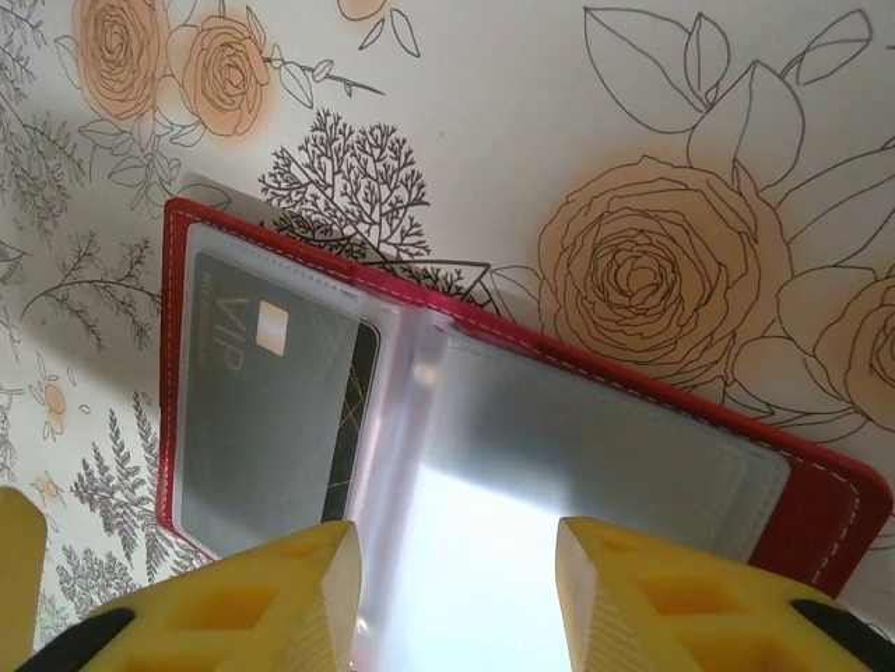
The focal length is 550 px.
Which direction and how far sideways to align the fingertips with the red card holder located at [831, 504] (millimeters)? Right 58 mm.
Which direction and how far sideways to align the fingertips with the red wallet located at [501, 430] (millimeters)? Right 9 mm.
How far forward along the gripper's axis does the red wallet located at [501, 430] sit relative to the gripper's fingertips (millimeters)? Around 19 mm.
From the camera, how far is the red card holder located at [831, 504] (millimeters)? Around 84 mm.
